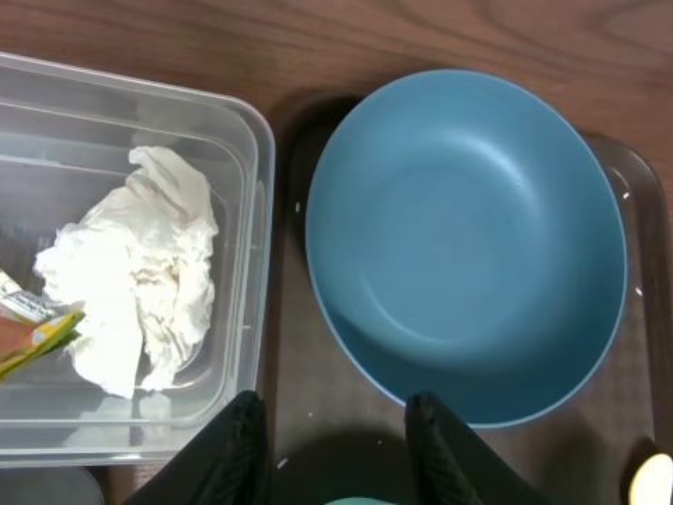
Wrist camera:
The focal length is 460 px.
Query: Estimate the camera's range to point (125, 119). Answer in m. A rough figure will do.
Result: ~0.19 metres
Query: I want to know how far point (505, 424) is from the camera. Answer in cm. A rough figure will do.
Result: ~24 centimetres
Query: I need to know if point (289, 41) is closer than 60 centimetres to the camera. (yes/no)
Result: yes
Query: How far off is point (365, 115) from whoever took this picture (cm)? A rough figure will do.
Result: ~25 centimetres
